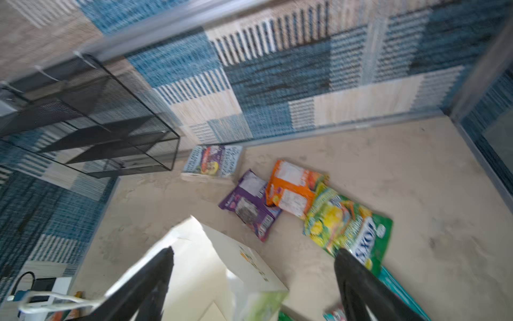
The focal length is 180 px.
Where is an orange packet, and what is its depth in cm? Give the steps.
Location: (292, 184)
Edges: (286, 211), (303, 168)
Apparent span = sqrt((303 - 286)^2 + (211 - 168)^2) = 46 px
Physical span: about 11.5 cm
Depth = focal length * physical span / apparent span = 180 * 11.5 / 46 = 45.0 cm
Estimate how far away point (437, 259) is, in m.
0.343
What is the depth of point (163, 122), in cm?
55.4
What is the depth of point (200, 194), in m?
0.584
